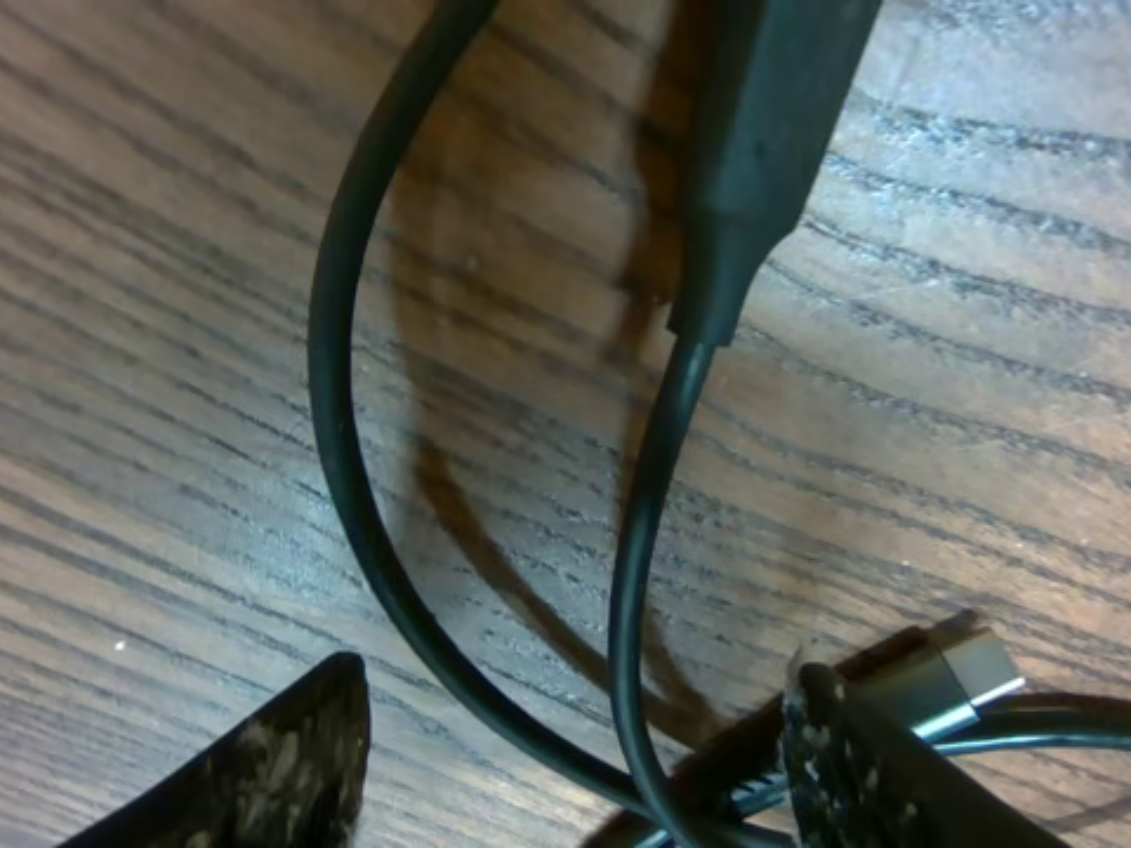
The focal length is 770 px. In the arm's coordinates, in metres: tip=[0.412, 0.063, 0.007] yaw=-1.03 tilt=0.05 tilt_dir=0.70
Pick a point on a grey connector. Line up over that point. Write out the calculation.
Grey connector: at (931, 691)
Where the gripper would land: (580, 629)
Offset right in the picture ≈ 0.049 m
Offset up in the picture ≈ -0.007 m
Picture right, in the arm's axes = (cos(yaw), sin(yaw)) = (cos(-1.03), sin(-1.03)) = (0.515, -0.857)
Picture up, in the arm's axes = (-sin(yaw), cos(yaw)) = (0.857, 0.515)
Move = offset right × picture right + offset up × picture up = 0.049 × (0.515, -0.857) + (-0.007) × (0.857, 0.515) = (0.019, -0.046) m
Target = tip + move = (0.412, 0.063) + (0.019, -0.046) = (0.431, 0.017) m
Length of the move = √(0.019² + (-0.046)²) = 0.050 m
Lined up to begin with (within 0.02 m)? 0.050 ≥ 0.02, so no
